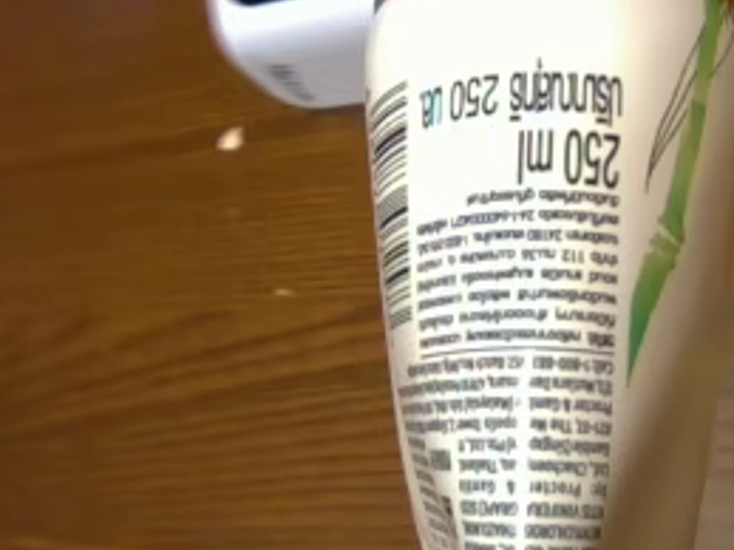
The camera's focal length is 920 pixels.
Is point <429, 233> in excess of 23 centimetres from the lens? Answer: No
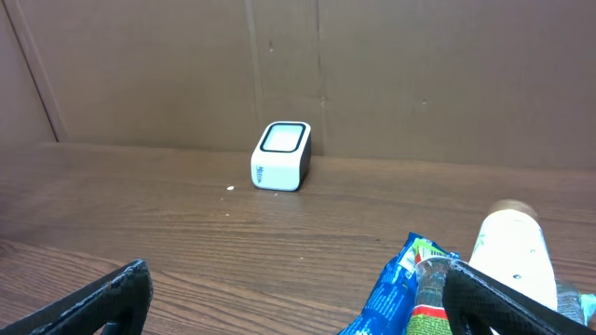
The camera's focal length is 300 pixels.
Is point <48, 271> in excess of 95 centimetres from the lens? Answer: No
